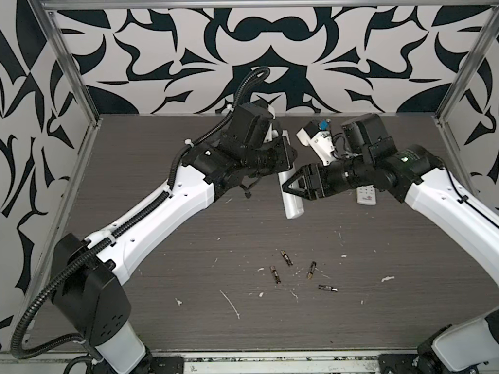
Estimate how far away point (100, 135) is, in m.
1.214
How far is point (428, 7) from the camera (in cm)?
99.3
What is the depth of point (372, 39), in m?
1.065
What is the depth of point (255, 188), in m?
0.688
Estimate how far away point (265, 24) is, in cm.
102.8
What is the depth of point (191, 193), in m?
0.518
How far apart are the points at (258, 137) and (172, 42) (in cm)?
60.8
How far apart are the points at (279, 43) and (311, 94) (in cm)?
22.9
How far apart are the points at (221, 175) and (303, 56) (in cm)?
68.0
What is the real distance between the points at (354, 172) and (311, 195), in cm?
8.8
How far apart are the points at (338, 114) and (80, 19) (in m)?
0.844
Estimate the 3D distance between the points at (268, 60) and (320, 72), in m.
0.170
